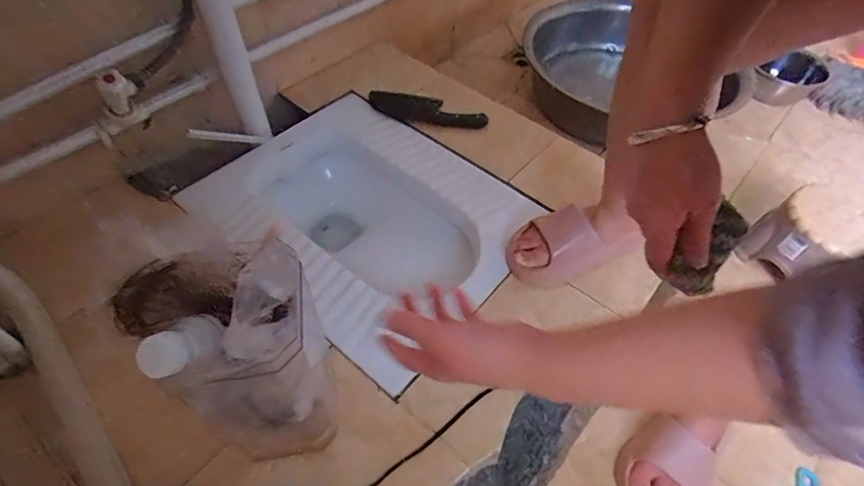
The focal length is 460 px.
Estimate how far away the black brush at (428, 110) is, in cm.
94.5
